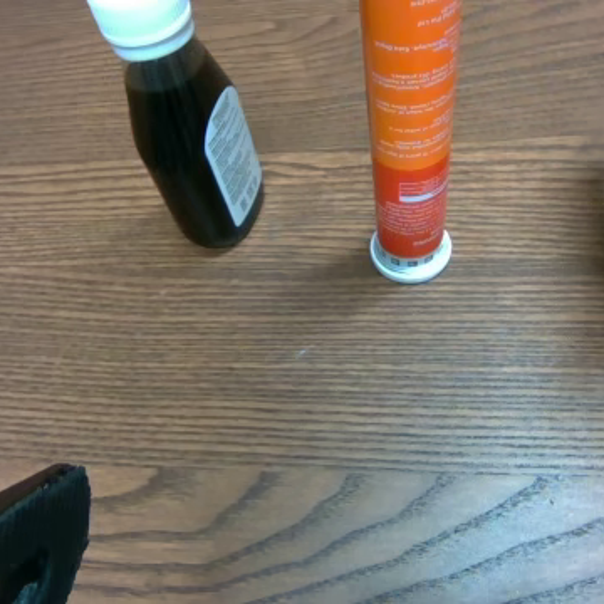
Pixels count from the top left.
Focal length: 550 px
If this photo were flipped left to right, which half would the orange tube appear in, right or left?
a) right
b) left

b

If the white cap at (146, 26) slid into the orange tube, which way would the orange tube get knocked from the camera's view, right or left?
a) left
b) right

b

